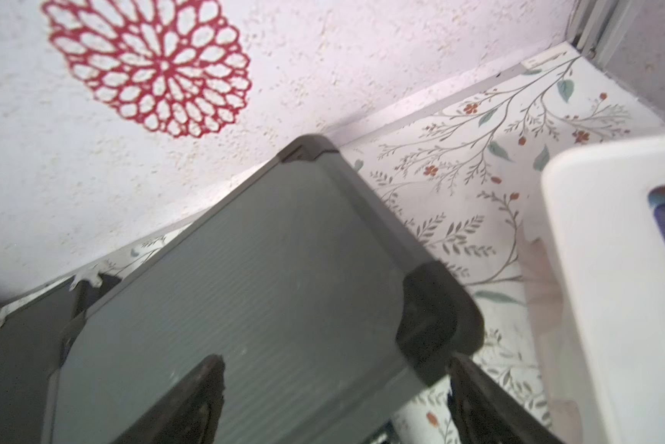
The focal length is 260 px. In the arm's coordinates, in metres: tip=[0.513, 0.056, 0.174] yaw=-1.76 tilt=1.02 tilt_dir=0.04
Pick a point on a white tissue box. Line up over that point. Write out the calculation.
White tissue box: at (628, 279)
Where the gripper would land: (374, 376)
Error right in the image ≈ 0.135 m
Error up in the image ≈ 0.042 m
Image right, in the arm's axes = (cos(yaw), sin(yaw)) = (cos(-1.76), sin(-1.76)) = (-0.188, -0.982)
Image up, in the arm's axes = (-sin(yaw), cos(yaw)) = (0.982, -0.188)
Move = error right × image right + error up × image up = 0.135 × (-0.188, -0.982) + 0.042 × (0.982, -0.188) = (0.016, -0.140) m
Target = tip + move = (0.513, 0.056) + (0.016, -0.140) = (0.529, -0.084) m
Length of the move = √(0.016² + (-0.140)²) = 0.141 m
Already lined up (within 0.02 m)? 0.141 ≥ 0.02, so no
